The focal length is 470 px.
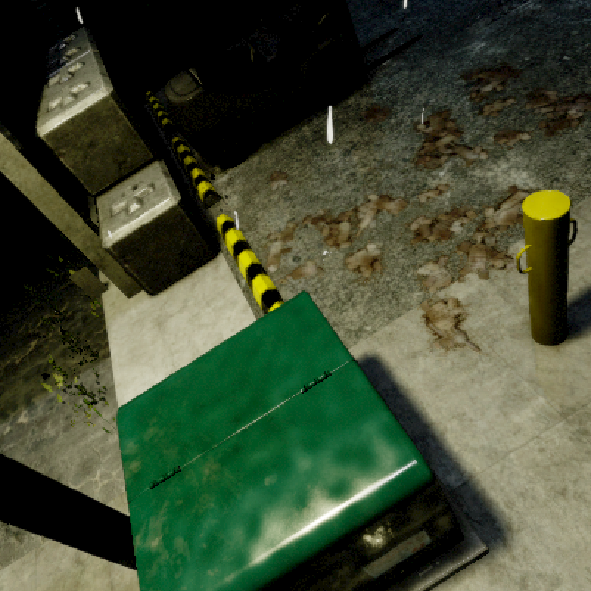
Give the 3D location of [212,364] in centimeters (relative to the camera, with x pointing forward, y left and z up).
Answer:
(276, 49, -40)

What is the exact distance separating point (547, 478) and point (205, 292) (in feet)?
11.9

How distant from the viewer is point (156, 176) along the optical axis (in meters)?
5.32

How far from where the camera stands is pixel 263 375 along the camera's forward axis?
8.45 ft

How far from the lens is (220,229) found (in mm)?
5562

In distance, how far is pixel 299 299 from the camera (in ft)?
9.26

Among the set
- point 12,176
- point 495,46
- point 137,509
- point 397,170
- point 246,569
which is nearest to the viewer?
point 246,569

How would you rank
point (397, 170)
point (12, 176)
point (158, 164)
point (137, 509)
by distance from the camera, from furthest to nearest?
point (158, 164)
point (397, 170)
point (12, 176)
point (137, 509)

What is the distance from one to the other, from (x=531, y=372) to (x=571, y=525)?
2.97 ft

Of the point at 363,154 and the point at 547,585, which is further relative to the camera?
the point at 363,154

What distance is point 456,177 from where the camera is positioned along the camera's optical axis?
475cm

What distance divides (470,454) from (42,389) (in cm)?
524

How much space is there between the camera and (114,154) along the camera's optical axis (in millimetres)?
5286

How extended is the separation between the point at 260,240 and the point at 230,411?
10.0ft

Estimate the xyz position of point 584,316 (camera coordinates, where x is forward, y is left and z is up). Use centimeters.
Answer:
(328, -192, -13)

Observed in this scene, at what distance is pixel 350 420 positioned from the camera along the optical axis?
224 centimetres

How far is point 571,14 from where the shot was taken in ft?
18.9

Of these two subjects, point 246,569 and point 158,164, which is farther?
point 158,164

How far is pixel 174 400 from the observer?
2707mm

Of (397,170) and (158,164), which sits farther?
(158,164)

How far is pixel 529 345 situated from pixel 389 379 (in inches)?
37.9

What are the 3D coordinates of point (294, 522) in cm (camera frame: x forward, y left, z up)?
(205, 1, -95)

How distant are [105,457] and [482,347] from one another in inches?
147
